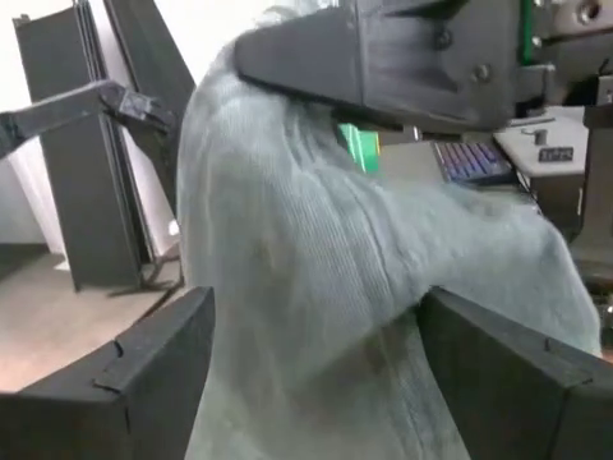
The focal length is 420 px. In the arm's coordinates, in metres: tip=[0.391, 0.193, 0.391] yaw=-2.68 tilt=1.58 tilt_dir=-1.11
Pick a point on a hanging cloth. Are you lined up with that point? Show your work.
Hanging cloth: at (314, 294)
Going straight down, the gripper lands at: (323, 299)
Error right in the image ≈ -0.002 m
Error up in the image ≈ -0.001 m
Image right, in the arm's axes = (cos(yaw), sin(yaw)) = (cos(-2.68), sin(-2.68)) = (-0.895, -0.445)
Image up, in the arm's axes = (-sin(yaw), cos(yaw)) = (0.445, -0.895)
Move = error right × image right + error up × image up = -0.002 × (-0.895, -0.445) + (-0.001) × (0.445, -0.895) = (0.001, 0.002) m
Target = tip + move = (0.391, 0.193) + (0.001, 0.002) = (0.392, 0.195) m
Distance to move = √(0.001² + 0.002²) = 0.002 m
Lined up (within 0.02 m)? 0.002 < 0.02, so yes
